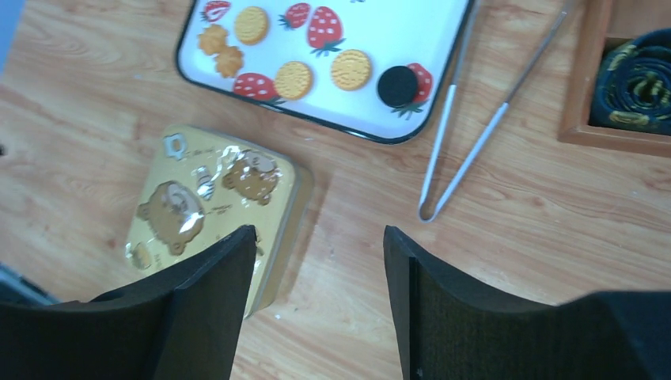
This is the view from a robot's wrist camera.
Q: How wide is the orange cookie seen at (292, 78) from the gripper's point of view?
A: The orange cookie seen at (292, 78): about 4.7 cm.
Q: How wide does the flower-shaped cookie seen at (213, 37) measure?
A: Close to 4.2 cm.
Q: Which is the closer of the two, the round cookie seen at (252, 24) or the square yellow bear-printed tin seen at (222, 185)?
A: I'd say the square yellow bear-printed tin.
